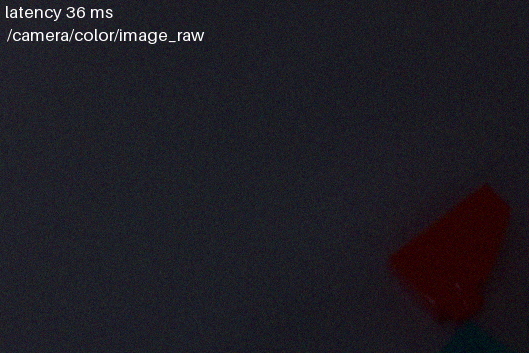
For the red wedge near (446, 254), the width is 1.9 cm.
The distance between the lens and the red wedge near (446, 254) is 21.8 cm.
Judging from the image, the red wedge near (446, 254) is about 2.9 cm long.
